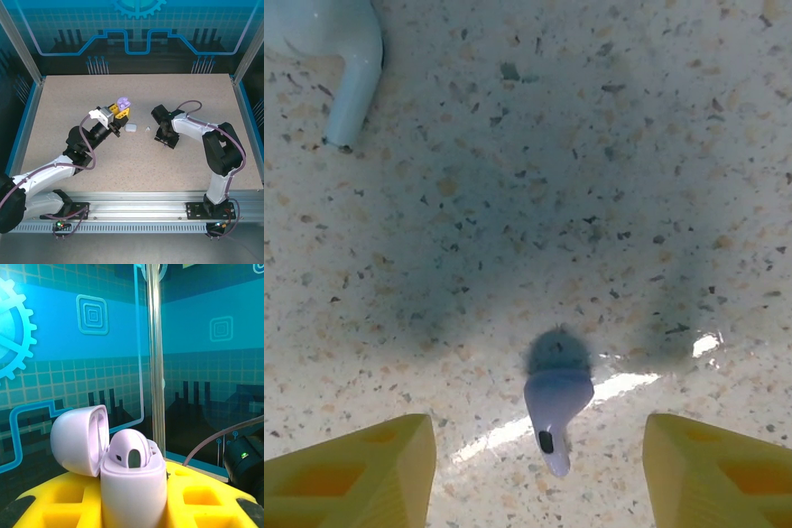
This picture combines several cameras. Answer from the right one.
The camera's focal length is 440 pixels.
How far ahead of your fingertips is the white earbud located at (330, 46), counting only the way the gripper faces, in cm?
Estimated 2.3 centimetres.

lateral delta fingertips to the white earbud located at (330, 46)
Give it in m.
Estimate: 0.039 metres to the left.

